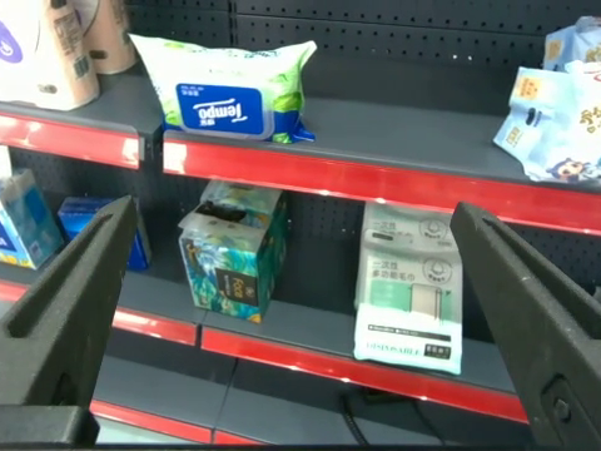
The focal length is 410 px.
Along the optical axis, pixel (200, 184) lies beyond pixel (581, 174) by 43.8 centimeters.
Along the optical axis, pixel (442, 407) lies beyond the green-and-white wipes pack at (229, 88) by 57.2 centimeters.
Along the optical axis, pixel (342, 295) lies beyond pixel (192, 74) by 37.2 centimeters.
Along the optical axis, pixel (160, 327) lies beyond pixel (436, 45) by 10.8 centimeters.
